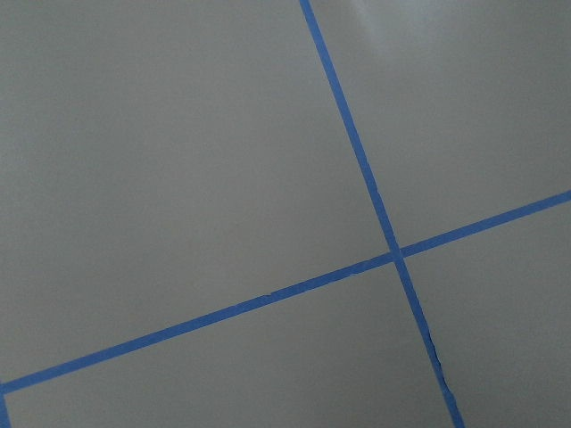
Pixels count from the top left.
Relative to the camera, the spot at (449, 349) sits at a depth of 15.9 inches.
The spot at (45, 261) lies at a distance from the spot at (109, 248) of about 2.5 inches.
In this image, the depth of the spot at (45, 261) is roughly 15.8 inches.
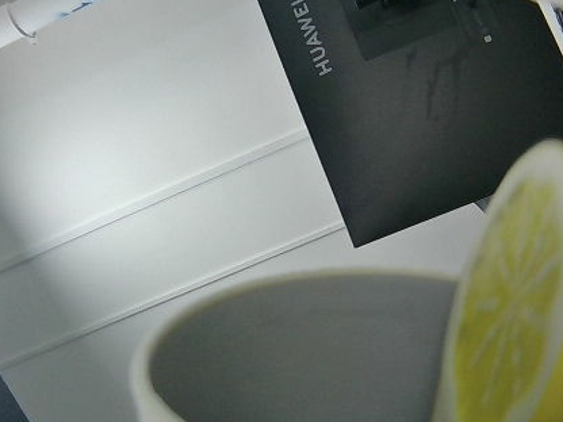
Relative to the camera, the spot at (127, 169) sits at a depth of 106.9 inches.
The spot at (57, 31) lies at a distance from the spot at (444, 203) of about 89.3 inches.
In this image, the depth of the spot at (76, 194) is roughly 108.4 inches.
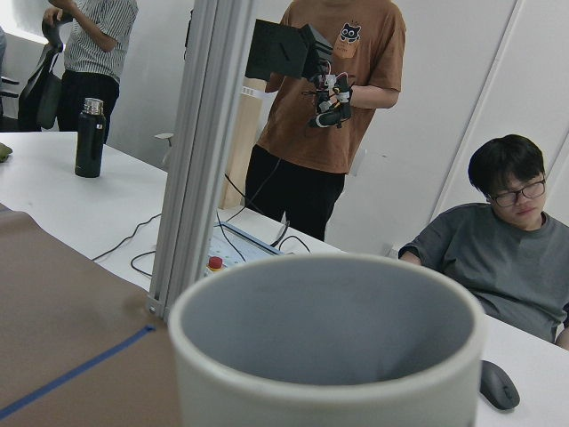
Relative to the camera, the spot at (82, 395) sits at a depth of 16.2 inches.
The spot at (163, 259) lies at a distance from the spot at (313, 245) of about 27.4 inches.
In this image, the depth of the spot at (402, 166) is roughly 89.0 inches.
